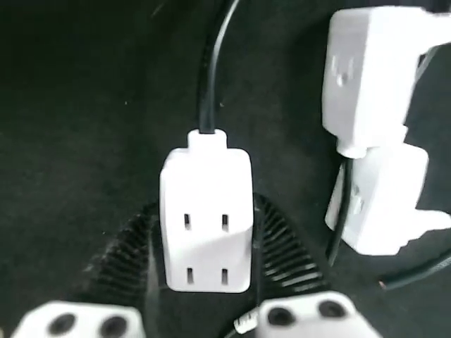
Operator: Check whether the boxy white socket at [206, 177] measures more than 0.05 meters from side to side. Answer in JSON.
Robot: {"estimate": false}
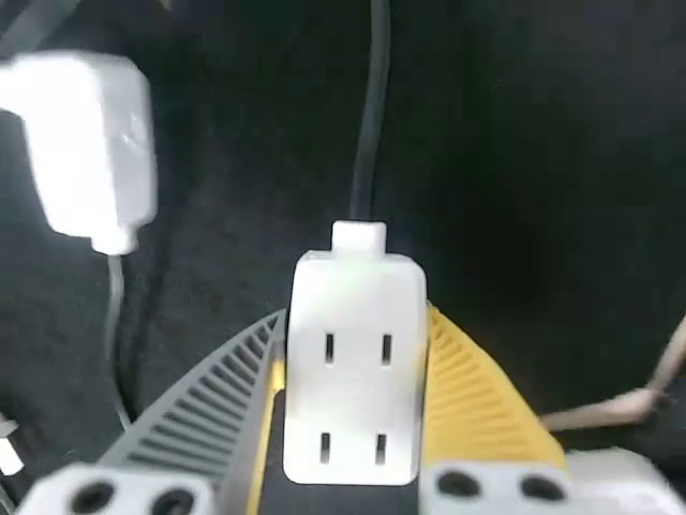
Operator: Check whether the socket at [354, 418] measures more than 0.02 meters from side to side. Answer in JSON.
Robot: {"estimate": true}
